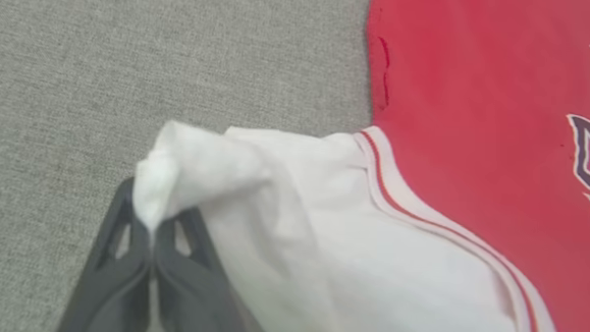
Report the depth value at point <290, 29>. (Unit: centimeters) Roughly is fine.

25 centimeters

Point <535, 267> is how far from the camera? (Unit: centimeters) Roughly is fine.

21 centimeters

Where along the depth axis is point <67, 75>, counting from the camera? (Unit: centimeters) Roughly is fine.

19 centimeters

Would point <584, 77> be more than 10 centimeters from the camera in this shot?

yep

